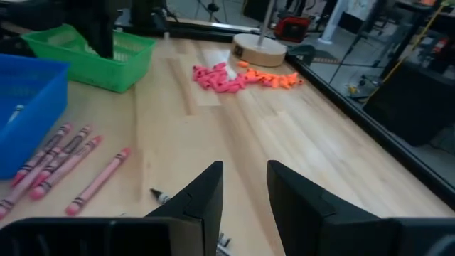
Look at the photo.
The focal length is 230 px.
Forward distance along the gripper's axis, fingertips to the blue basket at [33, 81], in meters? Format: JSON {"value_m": 0.192}
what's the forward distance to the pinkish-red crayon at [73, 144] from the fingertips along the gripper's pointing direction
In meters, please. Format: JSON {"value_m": 0.135}
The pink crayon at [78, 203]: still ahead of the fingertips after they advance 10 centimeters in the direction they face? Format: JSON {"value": false}
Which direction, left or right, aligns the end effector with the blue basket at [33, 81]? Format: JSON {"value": "left"}
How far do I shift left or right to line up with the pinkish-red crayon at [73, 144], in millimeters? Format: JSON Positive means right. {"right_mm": -180}
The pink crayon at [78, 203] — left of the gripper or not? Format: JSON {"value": true}
